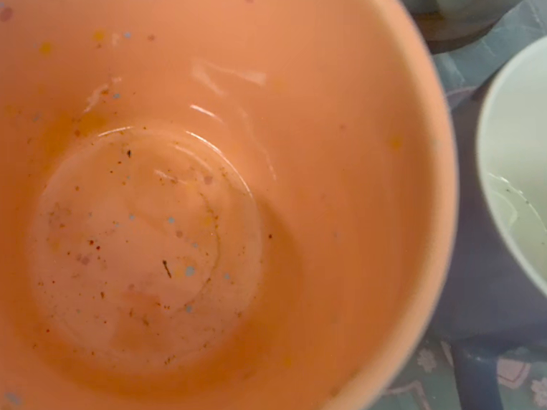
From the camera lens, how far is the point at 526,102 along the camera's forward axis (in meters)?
0.178

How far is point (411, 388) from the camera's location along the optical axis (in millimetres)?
215

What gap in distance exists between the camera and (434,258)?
7.3cm

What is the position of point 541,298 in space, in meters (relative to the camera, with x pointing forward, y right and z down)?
(0.139, 0.064, 0.021)

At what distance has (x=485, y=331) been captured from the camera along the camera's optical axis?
0.176 meters

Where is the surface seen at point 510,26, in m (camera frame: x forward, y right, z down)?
(0.278, 0.115, -0.085)

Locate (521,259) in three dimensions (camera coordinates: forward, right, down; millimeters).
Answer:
(139, 59, 12)

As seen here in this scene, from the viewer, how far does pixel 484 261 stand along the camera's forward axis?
149 mm

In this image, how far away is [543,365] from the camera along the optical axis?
229mm

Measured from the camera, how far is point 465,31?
257 mm

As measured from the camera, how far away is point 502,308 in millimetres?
156

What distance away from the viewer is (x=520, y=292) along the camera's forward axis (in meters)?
0.144
